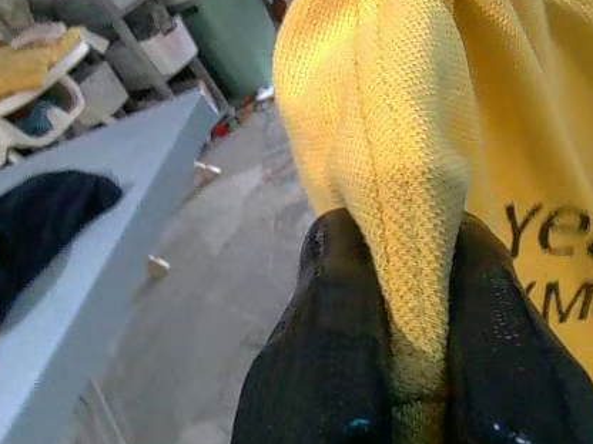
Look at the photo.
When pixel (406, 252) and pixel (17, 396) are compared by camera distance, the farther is pixel (17, 396).
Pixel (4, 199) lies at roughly 67 cm from the camera.
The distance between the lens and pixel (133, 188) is 65 cm.
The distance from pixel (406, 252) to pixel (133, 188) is 61 cm.
